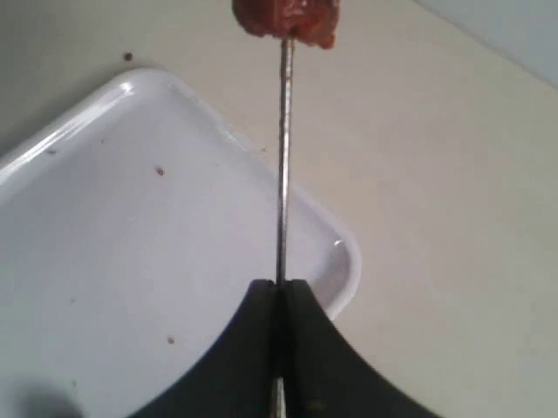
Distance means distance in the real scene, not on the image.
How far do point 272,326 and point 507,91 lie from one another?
25.7 cm

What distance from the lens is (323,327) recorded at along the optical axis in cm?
9.0

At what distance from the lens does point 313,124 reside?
26.9 centimetres

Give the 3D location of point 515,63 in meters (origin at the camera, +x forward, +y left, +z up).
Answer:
(0.285, -0.156, 0.085)

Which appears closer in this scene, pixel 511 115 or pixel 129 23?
pixel 511 115

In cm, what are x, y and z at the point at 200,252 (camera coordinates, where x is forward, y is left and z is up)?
(23.9, 4.3, -3.4)

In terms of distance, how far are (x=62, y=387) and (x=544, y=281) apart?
0.26m

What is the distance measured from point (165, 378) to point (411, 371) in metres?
0.12

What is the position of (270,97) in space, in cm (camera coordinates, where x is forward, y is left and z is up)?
(27.6, 0.5, 6.1)

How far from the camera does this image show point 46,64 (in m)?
0.28

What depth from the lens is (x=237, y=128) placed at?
26.7 centimetres

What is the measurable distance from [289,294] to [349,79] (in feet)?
0.68

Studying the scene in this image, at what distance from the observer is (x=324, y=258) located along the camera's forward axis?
0.24 meters

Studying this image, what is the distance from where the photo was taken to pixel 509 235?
245 mm

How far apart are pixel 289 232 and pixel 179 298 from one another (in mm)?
70

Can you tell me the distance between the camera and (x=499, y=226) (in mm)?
247

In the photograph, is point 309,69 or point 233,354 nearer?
point 233,354

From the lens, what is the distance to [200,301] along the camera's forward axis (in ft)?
0.76

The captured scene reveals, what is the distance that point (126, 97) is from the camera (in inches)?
10.70

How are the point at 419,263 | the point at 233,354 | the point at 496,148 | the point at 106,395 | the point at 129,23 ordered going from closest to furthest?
the point at 233,354
the point at 106,395
the point at 419,263
the point at 496,148
the point at 129,23

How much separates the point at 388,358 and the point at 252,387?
17.4 cm

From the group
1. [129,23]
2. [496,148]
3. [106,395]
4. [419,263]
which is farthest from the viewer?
[129,23]

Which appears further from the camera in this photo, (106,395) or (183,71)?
(183,71)
